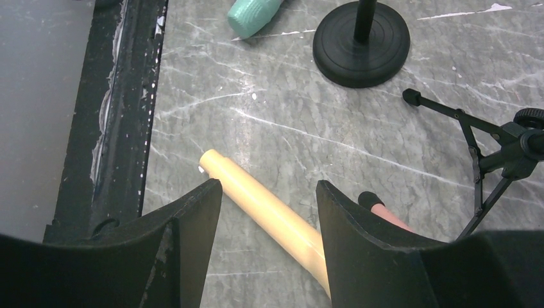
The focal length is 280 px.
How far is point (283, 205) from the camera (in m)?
0.277
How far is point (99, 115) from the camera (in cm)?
36.7
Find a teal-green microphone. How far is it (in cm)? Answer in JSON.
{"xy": [252, 13], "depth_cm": 32.6}
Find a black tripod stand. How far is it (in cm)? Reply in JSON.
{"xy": [518, 136], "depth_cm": 19.9}
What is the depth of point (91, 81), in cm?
38.5
